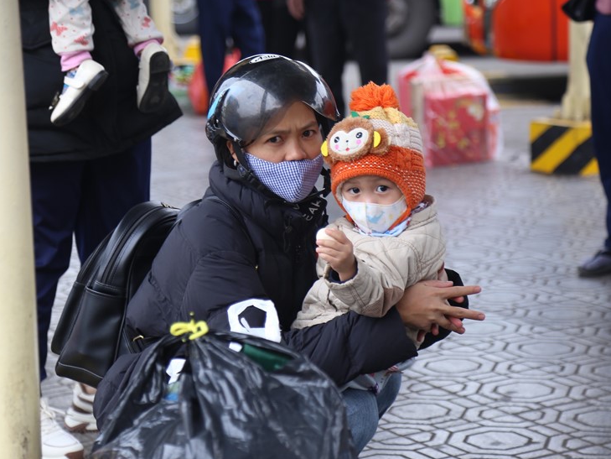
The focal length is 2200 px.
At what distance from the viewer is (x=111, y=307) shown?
5.02 meters

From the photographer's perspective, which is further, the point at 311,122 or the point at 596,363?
the point at 596,363

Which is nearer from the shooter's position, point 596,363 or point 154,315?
point 154,315

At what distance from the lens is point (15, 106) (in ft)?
14.6

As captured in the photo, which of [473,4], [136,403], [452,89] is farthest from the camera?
[473,4]

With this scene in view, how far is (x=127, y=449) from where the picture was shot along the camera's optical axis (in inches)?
145

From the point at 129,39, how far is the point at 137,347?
5.80 feet

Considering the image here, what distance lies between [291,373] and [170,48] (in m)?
16.5

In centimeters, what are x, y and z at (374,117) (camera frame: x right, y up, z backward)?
(14, 24, -462)

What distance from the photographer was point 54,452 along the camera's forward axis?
636cm

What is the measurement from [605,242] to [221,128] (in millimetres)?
5583

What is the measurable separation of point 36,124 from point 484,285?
3771 millimetres

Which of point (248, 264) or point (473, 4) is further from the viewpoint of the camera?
point (473, 4)

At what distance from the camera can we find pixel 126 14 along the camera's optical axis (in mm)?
6395

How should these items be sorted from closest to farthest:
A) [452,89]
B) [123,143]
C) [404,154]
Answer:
[404,154] < [123,143] < [452,89]

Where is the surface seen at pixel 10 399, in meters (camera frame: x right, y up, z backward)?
(-0.61, -0.35, -4.57)

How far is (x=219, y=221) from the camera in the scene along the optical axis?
15.0 ft

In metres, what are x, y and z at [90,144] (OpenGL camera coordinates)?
(-0.61, 0.24, -6.28)

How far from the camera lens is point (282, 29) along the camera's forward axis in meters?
16.9

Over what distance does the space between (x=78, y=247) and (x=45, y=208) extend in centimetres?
62

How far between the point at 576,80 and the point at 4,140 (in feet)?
31.8

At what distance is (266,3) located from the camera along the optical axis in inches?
692

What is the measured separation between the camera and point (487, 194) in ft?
43.5
